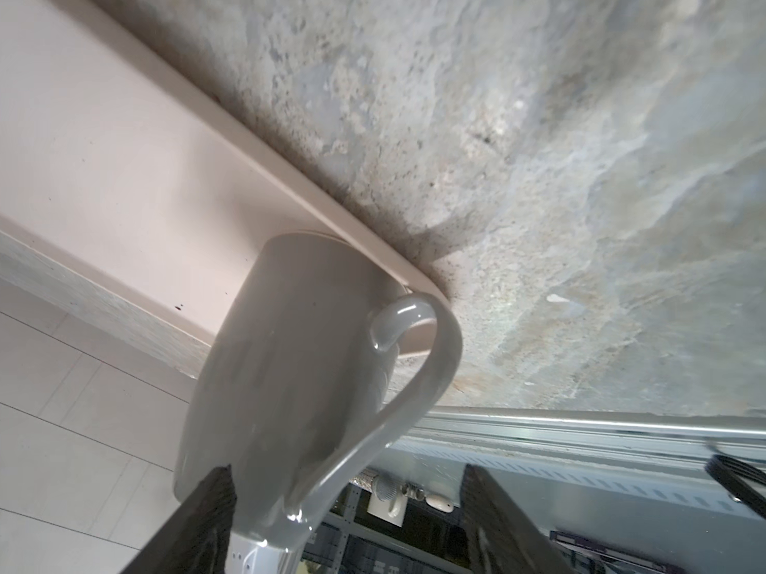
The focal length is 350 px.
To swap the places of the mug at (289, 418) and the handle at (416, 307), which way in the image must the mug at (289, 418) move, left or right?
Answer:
Right.
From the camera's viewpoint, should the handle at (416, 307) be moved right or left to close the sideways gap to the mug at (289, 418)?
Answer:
Left.
